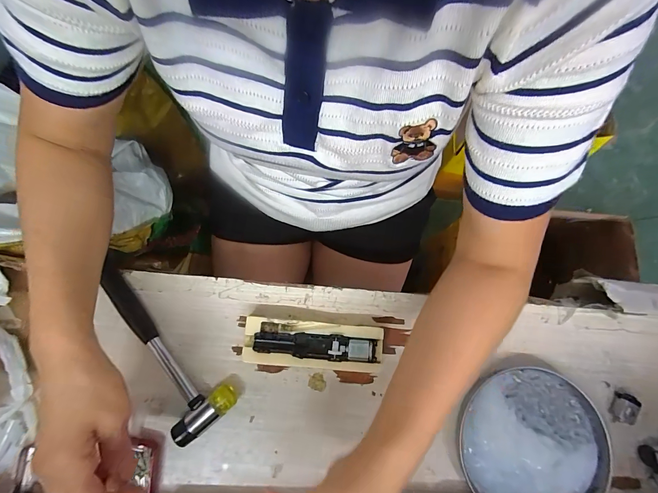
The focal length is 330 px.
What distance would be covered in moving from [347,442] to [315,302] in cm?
14.6

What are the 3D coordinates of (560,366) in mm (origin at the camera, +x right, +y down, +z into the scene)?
(247, 128, 355)

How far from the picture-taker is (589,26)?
15.9 centimetres

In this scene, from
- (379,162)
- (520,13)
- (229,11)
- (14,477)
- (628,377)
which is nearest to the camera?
(520,13)

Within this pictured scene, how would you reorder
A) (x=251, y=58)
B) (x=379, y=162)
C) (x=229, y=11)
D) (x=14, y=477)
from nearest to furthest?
(x=229, y=11) < (x=251, y=58) < (x=379, y=162) < (x=14, y=477)

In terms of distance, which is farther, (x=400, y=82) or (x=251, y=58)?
(x=251, y=58)

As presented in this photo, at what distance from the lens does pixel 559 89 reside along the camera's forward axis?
0.18 meters

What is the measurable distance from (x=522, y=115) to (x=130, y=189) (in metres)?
0.41

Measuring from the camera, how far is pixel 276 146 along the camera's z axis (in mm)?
291

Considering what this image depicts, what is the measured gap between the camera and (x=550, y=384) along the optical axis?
350 mm

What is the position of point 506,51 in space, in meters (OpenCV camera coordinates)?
(0.093, -0.103, 0.176)

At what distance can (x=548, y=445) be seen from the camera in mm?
324

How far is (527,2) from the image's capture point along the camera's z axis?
15.9 centimetres

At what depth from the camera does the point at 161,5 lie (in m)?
0.20

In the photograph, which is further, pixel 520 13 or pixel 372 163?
pixel 372 163

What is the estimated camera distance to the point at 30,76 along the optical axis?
0.24 m

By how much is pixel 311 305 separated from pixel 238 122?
19.5cm

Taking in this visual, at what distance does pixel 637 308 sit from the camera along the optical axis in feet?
1.22

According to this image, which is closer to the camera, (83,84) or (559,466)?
(83,84)

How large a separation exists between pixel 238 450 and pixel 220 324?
12.3 centimetres

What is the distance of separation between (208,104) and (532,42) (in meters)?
0.22

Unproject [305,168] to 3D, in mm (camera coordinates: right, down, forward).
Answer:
(-22, -72, 310)

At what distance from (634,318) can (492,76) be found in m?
0.35
